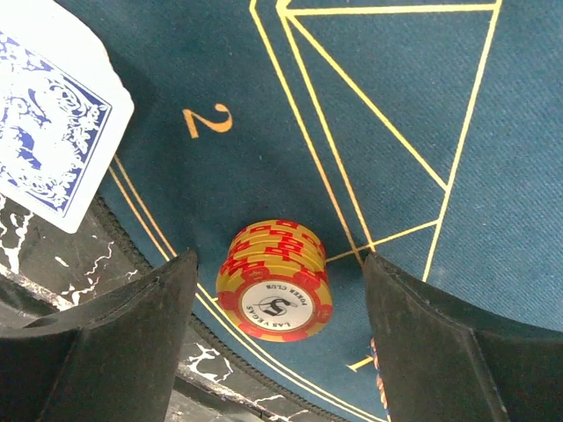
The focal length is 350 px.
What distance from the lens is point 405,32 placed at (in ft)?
0.326

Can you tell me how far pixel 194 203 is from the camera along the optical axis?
13.9cm

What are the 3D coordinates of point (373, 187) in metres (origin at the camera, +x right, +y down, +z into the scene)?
(0.034, -0.010, 0.128)

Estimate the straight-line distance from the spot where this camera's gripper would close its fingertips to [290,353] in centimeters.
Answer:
7.0

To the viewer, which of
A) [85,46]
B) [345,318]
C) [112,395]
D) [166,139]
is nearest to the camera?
[112,395]

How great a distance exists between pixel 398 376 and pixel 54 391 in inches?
3.39

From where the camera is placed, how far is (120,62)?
110 mm

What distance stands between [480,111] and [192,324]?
0.159 metres

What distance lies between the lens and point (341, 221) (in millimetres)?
138

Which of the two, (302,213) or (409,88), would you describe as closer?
(409,88)

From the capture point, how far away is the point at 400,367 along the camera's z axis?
0.099m

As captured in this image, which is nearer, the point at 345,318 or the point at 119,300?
the point at 119,300

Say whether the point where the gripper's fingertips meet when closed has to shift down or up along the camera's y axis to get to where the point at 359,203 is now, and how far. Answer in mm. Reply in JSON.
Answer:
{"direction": "up", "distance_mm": 24}

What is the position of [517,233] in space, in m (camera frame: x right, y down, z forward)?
(0.093, 0.007, 0.134)

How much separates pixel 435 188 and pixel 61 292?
0.191 m

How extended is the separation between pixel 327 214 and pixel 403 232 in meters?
0.032

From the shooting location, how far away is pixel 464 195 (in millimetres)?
127

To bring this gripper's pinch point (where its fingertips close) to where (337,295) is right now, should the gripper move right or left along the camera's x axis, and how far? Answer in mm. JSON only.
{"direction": "right", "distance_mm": 27}

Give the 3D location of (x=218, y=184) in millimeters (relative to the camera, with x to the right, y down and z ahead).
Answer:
(-24, -12, 133)

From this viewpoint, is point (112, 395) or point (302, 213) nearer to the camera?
point (112, 395)

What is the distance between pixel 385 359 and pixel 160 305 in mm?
74

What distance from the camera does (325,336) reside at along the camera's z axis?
0.178 metres

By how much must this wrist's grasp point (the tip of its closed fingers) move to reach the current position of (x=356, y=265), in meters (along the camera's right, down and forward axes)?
(0.034, 0.002, 0.001)

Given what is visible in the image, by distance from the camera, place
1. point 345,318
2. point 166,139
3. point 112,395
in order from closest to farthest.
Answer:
1. point 112,395
2. point 166,139
3. point 345,318

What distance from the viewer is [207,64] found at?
10.9 centimetres

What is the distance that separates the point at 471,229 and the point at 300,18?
10.0 centimetres

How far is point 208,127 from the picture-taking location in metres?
0.120
